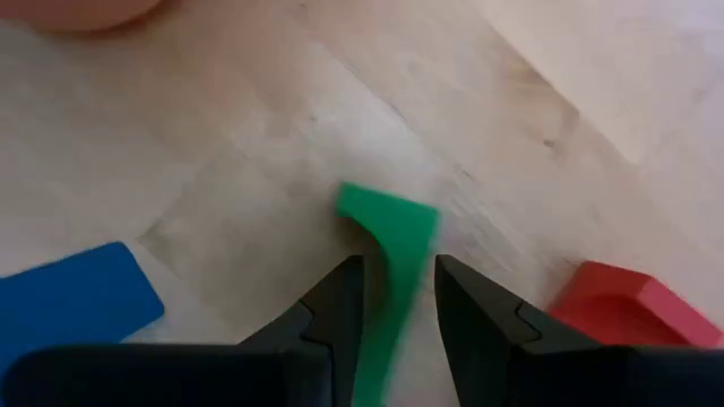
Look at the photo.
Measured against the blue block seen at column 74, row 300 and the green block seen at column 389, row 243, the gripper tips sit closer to the green block.
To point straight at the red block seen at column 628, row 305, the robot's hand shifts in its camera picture down.
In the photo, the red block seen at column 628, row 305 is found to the right of the gripper.
